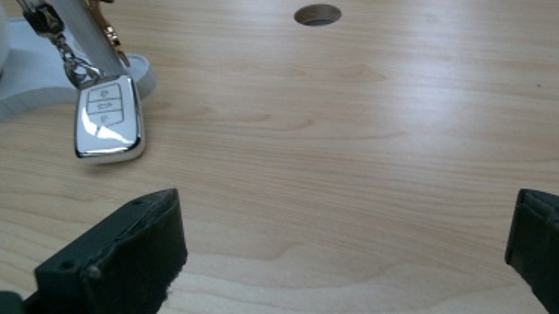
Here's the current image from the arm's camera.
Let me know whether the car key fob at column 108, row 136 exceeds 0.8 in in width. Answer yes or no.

yes

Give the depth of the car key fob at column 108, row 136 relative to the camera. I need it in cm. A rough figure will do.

The depth is 21 cm.

